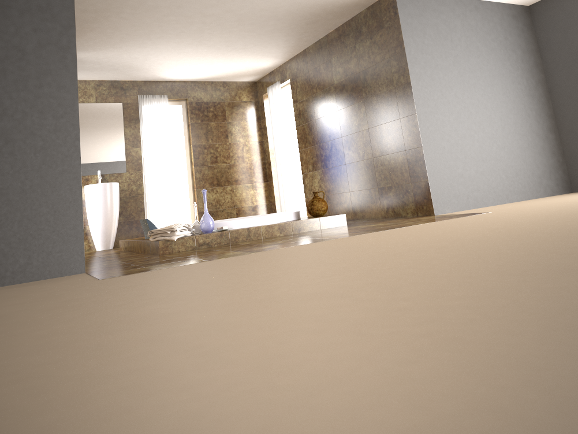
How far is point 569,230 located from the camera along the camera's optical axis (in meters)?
2.51

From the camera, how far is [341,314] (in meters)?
1.37

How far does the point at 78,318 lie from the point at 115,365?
0.76 metres

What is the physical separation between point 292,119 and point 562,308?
7.55 m

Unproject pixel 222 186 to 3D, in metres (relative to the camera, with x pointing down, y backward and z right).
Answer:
(-0.49, -8.23, -1.08)

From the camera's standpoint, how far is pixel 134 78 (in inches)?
295

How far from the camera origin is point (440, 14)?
549 centimetres

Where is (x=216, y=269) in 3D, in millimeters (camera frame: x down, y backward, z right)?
(271, -2837, -391)

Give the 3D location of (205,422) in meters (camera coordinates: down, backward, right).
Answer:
(0.28, -0.80, -0.12)

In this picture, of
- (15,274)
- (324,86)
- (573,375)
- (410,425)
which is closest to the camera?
(410,425)

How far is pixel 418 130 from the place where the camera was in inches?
206

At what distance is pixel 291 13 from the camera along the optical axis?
18.2 ft

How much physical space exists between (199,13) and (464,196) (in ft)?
11.6

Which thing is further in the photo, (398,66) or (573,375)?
(398,66)

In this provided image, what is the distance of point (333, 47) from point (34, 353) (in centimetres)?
575

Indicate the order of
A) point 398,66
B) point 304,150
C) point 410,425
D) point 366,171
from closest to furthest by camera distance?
point 410,425 → point 398,66 → point 366,171 → point 304,150

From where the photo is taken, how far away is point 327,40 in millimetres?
6481

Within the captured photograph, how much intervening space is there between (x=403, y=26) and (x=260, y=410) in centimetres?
516

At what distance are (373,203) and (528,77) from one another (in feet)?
8.46

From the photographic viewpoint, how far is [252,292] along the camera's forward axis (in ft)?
6.20

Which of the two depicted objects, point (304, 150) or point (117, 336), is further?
point (304, 150)

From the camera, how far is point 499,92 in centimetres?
586

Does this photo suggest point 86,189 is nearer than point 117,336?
No
